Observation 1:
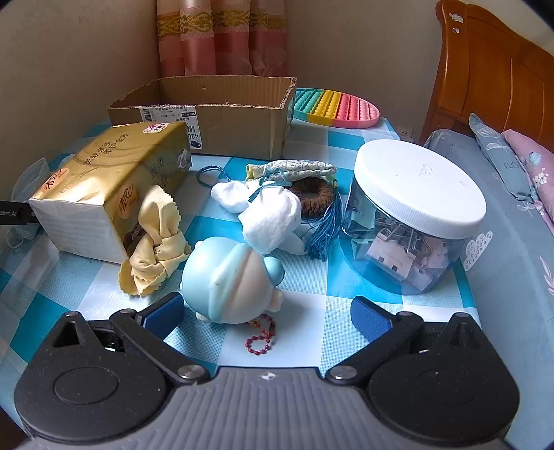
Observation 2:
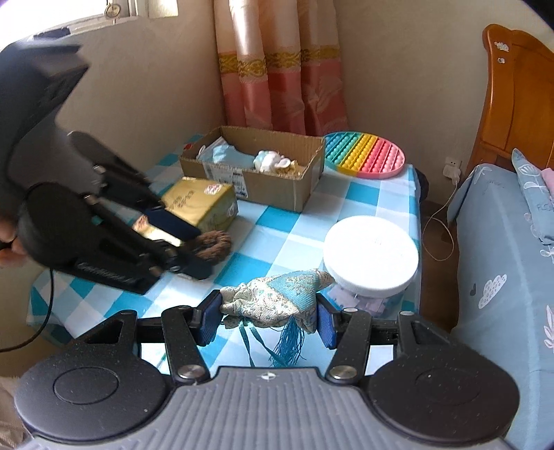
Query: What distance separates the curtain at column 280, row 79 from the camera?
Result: ~62.3 centimeters
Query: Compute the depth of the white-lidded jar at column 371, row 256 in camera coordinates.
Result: ~23.2 centimeters
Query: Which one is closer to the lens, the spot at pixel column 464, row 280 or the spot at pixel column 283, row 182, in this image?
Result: The spot at pixel column 283, row 182
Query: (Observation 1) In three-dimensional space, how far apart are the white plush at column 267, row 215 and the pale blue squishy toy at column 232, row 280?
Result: ~5.3 centimeters
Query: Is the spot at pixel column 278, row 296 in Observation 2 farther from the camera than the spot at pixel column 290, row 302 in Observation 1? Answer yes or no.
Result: No
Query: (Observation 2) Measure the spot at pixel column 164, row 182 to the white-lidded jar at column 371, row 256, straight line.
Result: ~43.1 centimeters
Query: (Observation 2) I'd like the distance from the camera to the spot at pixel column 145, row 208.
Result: ~18.2 centimeters
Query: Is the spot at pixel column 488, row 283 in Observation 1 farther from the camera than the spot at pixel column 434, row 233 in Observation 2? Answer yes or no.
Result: No
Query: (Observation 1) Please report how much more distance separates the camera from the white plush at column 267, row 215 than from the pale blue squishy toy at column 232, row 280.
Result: ~3.8 centimeters
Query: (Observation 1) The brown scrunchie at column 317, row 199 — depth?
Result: ~20.9 centimeters
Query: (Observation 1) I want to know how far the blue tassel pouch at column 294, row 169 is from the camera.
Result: ~20.7 centimeters
